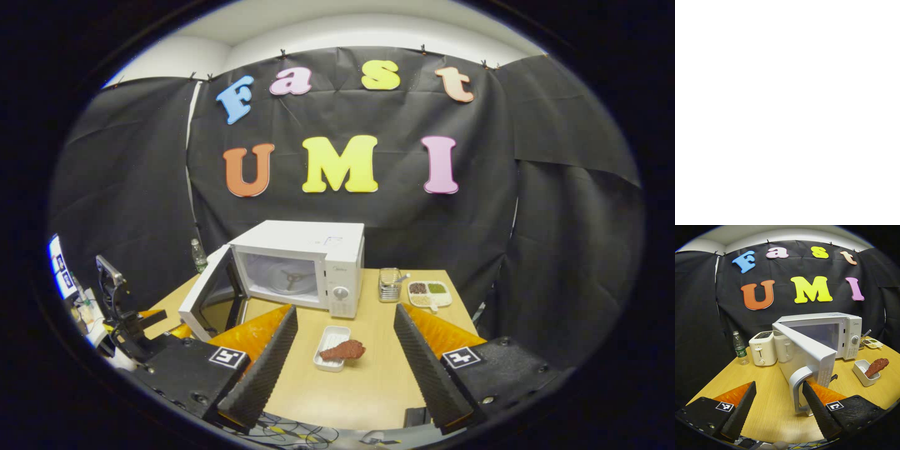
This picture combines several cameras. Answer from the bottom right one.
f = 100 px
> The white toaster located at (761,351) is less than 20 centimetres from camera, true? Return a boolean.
false
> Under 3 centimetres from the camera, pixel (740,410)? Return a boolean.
false
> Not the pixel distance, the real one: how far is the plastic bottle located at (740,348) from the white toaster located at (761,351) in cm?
13 centimetres
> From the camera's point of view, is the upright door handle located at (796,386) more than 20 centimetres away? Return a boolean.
false
